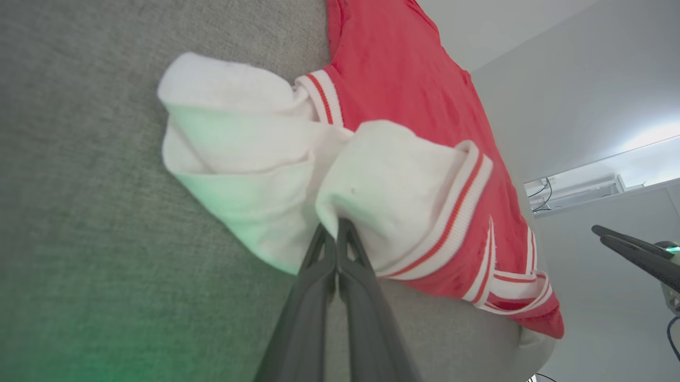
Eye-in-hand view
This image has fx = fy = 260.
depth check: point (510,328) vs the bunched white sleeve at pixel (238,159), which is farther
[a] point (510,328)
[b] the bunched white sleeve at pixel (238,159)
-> [a]
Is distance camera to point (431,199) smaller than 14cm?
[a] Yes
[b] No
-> [a]
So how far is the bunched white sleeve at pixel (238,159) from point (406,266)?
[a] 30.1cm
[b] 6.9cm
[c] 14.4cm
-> [b]
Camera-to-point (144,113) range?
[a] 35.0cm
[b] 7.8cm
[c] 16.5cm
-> [b]
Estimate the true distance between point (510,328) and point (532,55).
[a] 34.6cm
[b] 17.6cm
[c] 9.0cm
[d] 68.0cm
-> [d]
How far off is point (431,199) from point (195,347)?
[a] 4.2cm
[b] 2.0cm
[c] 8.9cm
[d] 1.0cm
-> [c]
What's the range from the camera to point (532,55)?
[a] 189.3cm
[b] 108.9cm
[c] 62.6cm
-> [c]
